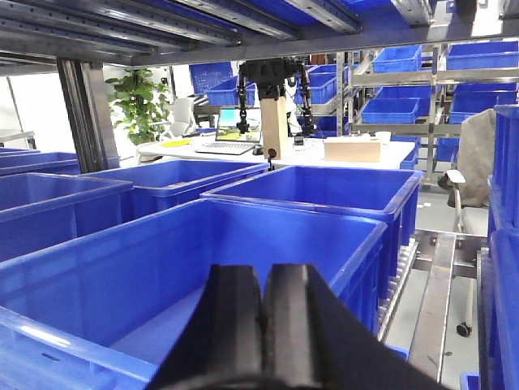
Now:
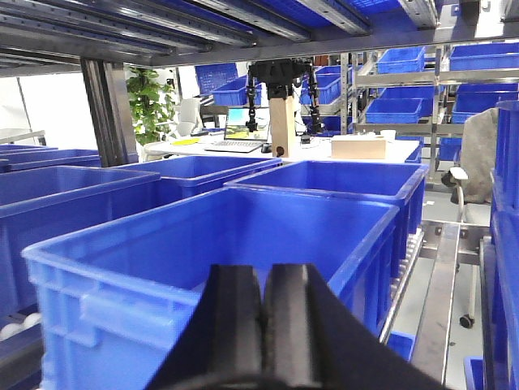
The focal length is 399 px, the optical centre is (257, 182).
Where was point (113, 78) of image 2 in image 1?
[90, 79]
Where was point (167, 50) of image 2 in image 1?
[148, 49]
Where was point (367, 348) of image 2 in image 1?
on the gripper
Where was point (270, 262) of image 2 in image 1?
hidden
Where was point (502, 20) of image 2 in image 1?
[500, 17]
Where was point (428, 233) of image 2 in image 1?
[422, 243]
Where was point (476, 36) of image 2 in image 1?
[472, 34]
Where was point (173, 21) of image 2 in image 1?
[147, 18]
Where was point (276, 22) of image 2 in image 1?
[259, 19]
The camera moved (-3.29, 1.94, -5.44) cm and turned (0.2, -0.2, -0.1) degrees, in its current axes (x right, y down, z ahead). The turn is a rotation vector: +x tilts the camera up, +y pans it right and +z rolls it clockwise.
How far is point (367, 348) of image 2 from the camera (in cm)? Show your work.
Same point in image 1: it moves with the camera, so can't triangulate
Depth ≈ 8.0 cm
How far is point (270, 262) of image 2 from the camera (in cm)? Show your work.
Same point in image 1: hidden, so can't triangulate
Depth ≈ 75.0 cm
